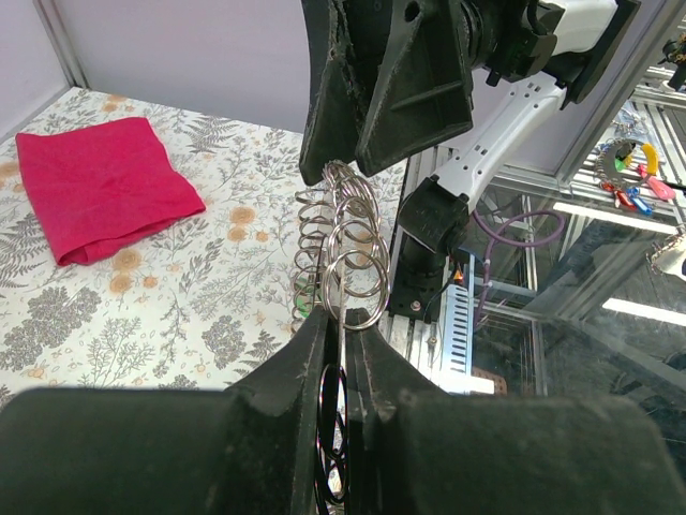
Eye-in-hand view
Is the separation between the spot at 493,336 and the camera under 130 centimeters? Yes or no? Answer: yes
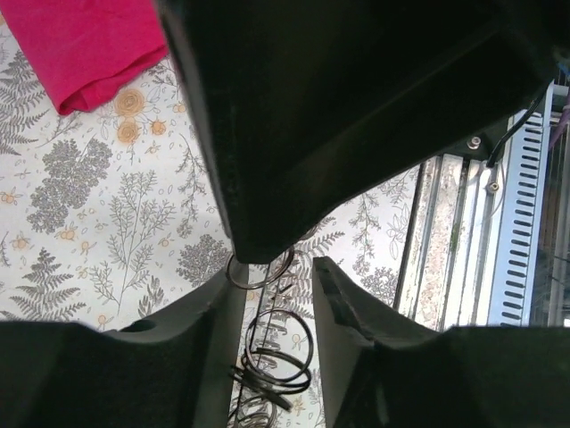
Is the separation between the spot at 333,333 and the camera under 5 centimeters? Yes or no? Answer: no
